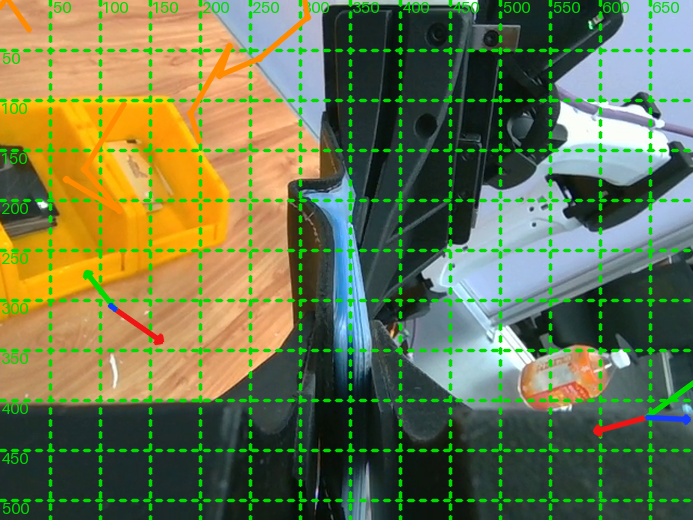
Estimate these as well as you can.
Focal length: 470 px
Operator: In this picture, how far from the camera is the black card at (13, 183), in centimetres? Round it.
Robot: 44 cm.
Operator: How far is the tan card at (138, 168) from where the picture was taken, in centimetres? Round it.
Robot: 56 cm.
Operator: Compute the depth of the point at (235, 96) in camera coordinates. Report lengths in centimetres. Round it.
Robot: 77 cm.
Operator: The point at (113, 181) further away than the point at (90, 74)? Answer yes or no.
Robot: No.
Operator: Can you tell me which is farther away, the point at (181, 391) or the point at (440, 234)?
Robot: The point at (181, 391).
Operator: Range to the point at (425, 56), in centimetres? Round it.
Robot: 17 cm.
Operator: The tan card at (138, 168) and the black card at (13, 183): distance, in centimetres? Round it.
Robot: 14 cm.
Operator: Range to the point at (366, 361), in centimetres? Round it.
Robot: 12 cm.
